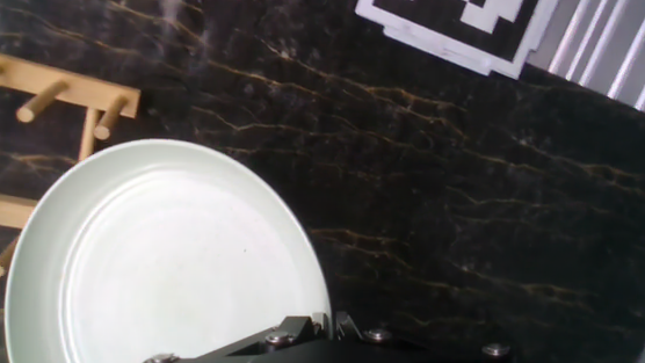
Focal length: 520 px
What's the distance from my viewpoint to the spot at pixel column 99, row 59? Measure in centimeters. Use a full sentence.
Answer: The camera is separated from the spot at pixel column 99, row 59 by 42.0 cm.
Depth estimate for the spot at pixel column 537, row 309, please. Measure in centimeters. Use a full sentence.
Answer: The distance from the camera to the spot at pixel column 537, row 309 is 59.9 cm.
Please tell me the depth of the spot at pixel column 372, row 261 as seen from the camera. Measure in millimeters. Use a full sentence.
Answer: The spot at pixel column 372, row 261 lies at roughly 533 mm from the camera.
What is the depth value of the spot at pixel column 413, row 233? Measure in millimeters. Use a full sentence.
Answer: The estimated depth of the spot at pixel column 413, row 233 from the camera is 533 mm.
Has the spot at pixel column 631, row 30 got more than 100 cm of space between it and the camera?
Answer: No.
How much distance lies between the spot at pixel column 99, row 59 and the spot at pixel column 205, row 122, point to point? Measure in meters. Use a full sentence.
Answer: Taking depth into account, the spot at pixel column 99, row 59 and the spot at pixel column 205, row 122 are 0.094 m apart.
